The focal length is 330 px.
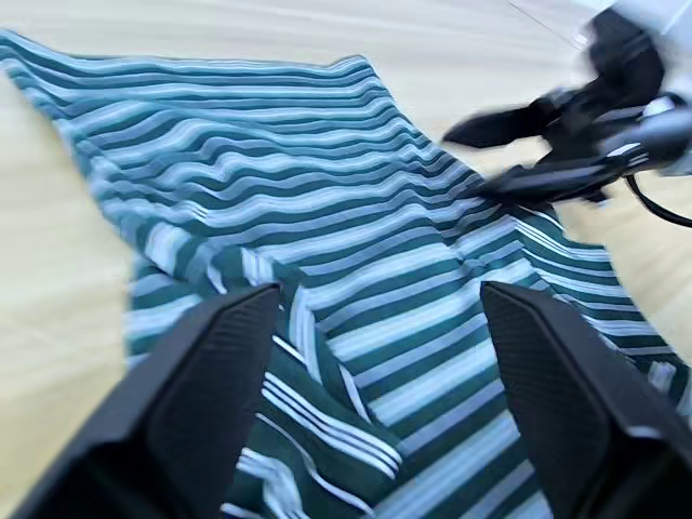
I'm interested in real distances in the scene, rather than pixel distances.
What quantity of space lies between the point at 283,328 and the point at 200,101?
0.664 feet

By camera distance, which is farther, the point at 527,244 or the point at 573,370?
the point at 527,244

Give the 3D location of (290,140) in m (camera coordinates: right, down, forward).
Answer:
(-0.050, -0.113, 0.264)

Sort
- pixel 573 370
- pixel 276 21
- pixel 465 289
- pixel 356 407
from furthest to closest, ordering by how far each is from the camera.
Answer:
1. pixel 276 21
2. pixel 465 289
3. pixel 356 407
4. pixel 573 370

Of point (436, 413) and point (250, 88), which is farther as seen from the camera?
point (250, 88)

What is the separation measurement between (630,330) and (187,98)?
0.388m

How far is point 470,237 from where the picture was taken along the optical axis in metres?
0.259

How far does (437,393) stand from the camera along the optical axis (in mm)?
185

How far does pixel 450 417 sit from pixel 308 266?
0.119 meters

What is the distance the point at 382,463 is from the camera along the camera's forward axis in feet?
0.512

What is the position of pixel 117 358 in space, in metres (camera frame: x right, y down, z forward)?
(-0.107, 0.036, 0.150)

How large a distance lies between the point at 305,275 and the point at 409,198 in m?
0.114

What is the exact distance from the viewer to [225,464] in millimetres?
69

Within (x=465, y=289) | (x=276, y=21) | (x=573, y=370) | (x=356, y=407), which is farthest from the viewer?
(x=276, y=21)

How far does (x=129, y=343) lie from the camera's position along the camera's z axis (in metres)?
0.155

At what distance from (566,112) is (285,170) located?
0.714 feet

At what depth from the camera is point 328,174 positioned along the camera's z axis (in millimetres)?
251

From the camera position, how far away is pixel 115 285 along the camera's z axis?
0.168 m

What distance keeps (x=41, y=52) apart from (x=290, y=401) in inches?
12.12

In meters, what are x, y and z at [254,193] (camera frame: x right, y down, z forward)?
(-0.065, -0.058, 0.217)

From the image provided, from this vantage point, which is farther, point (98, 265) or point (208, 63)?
point (208, 63)

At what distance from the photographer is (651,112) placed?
0.228 metres

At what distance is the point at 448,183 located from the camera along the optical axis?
11.30 inches
